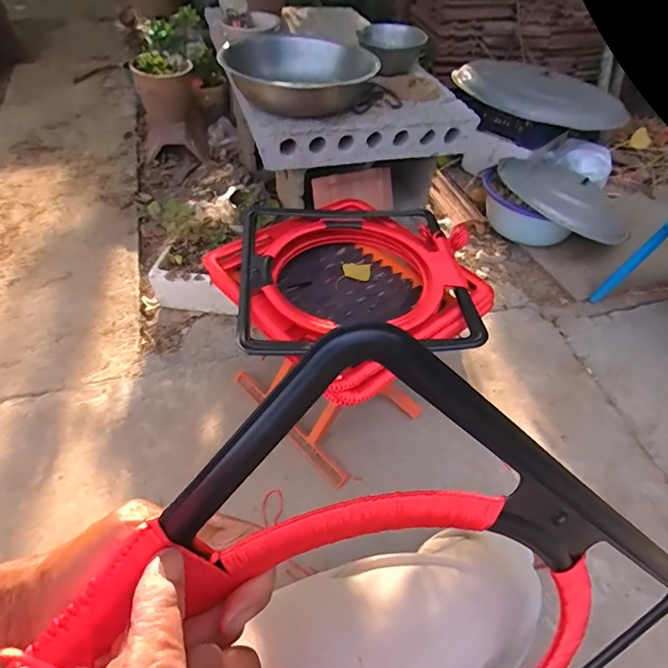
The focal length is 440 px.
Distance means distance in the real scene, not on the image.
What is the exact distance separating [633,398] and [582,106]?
0.952m

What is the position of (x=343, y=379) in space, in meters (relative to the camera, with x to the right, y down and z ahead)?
(0.012, 0.056, 0.545)

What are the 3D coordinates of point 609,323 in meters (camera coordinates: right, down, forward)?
(0.729, -0.029, 1.175)

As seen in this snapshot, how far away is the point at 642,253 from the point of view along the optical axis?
3.735ft

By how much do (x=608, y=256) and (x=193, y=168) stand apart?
1384 mm

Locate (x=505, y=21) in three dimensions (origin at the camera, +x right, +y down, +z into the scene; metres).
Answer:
(0.755, -1.378, 1.959)

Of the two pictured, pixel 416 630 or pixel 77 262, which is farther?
pixel 77 262

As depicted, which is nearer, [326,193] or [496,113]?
[326,193]

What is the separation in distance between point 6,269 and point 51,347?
32.3cm

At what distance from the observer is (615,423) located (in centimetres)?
94.9

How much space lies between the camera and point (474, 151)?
5.274 ft

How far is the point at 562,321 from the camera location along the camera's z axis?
116.3 centimetres

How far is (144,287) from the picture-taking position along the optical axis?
3.708 feet

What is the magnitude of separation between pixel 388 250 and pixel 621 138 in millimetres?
1670

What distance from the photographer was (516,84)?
1.471 m

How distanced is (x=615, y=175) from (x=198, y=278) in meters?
1.656

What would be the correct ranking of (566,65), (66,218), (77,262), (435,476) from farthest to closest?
1. (566,65)
2. (66,218)
3. (77,262)
4. (435,476)

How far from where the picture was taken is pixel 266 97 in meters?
0.855

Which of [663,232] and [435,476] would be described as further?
[663,232]

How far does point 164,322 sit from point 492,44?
196.7 centimetres

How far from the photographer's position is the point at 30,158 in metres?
1.497

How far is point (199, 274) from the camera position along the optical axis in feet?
3.351

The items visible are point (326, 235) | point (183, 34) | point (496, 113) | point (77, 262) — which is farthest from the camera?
point (183, 34)
